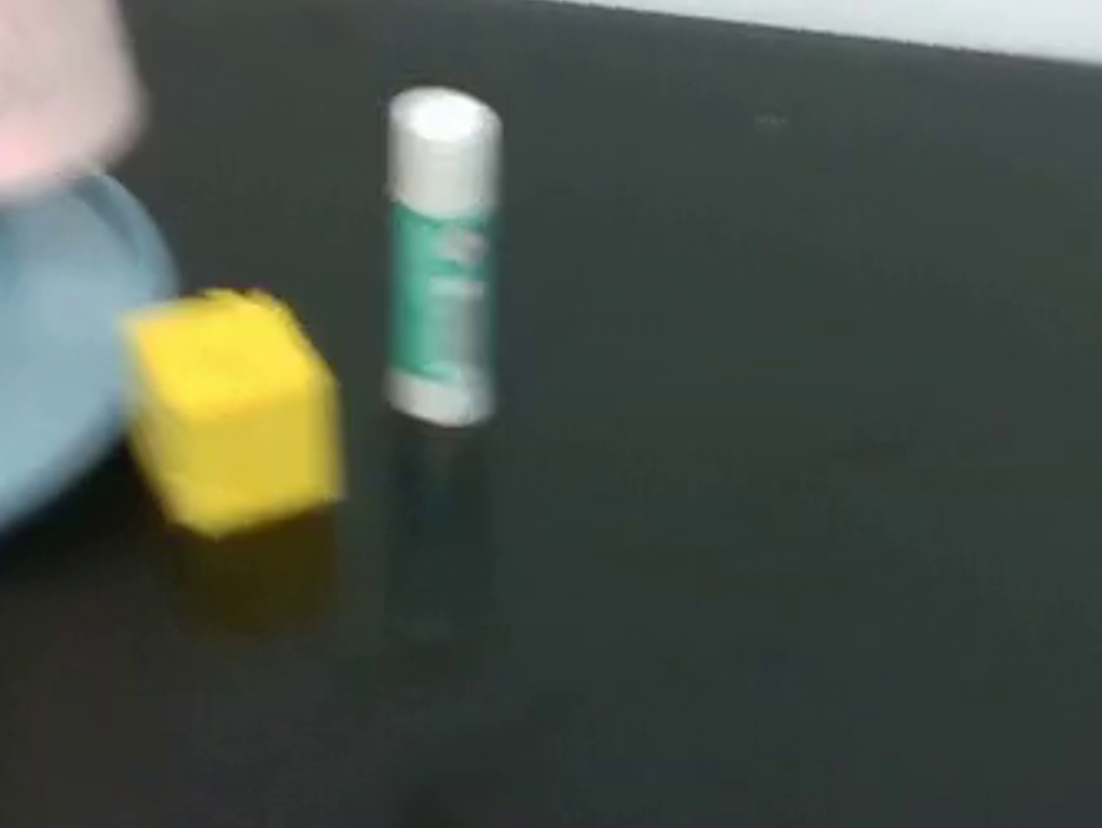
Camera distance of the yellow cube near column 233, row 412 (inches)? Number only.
14.7
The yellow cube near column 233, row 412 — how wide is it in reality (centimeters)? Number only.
3.9
